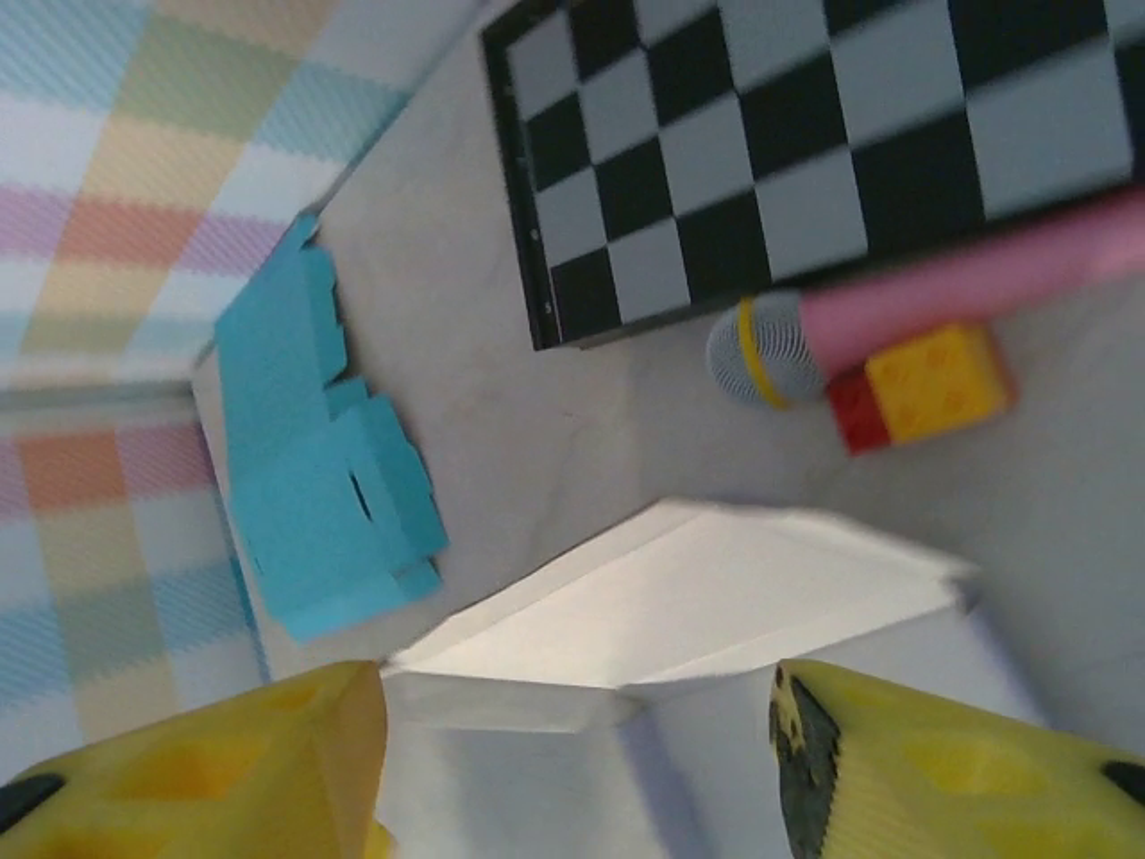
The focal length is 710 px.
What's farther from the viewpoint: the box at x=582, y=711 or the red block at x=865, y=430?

box

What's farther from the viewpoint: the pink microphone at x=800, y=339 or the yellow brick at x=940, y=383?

pink microphone

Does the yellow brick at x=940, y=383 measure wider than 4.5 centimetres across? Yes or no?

No

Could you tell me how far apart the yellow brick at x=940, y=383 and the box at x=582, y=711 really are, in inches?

11.0

